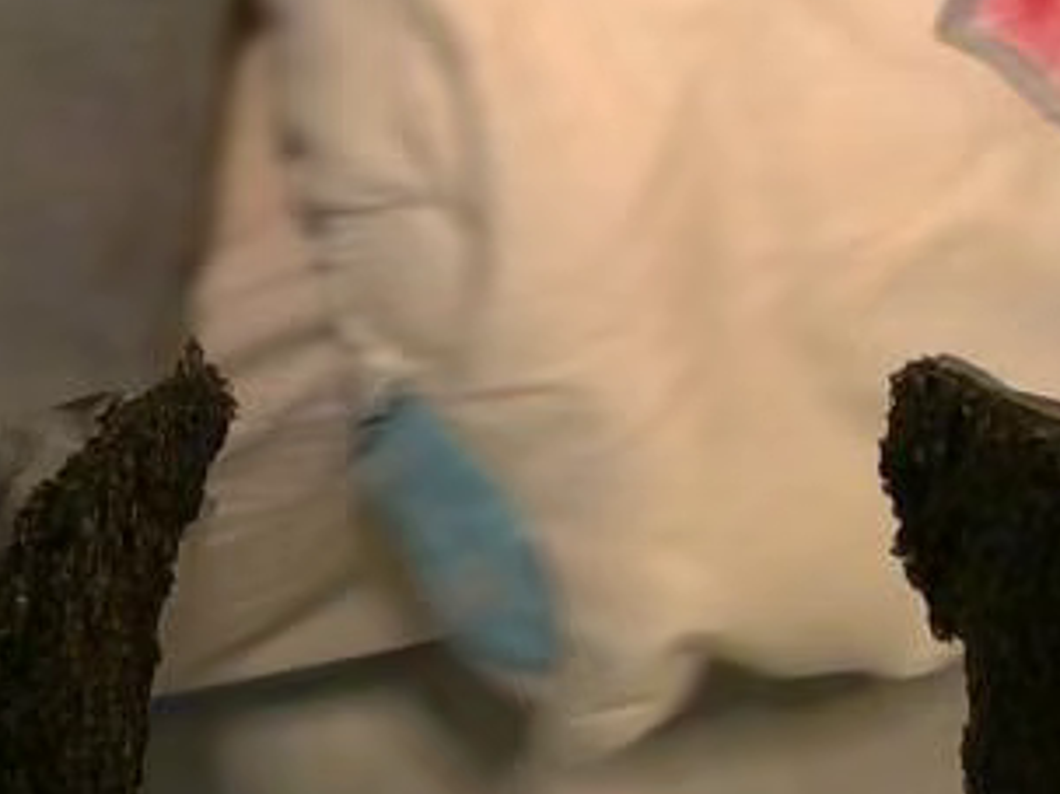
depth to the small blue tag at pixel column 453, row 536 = 32.0 cm
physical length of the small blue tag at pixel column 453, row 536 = 7.5 cm
